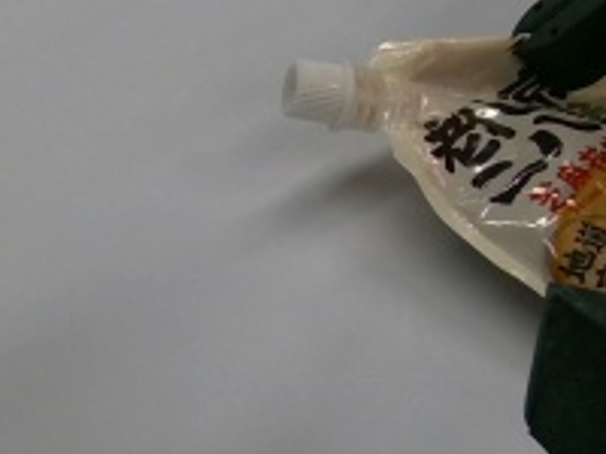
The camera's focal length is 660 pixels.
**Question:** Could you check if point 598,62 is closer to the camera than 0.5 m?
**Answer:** yes

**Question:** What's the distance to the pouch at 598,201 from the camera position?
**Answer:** 0.197 m

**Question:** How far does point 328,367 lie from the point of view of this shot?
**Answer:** 0.178 m

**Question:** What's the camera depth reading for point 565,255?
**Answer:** 0.191 m

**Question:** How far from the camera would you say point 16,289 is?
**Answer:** 0.190 m

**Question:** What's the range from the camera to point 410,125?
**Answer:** 0.218 m

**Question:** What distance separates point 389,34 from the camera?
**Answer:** 0.297 m

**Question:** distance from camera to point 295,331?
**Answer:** 0.186 m

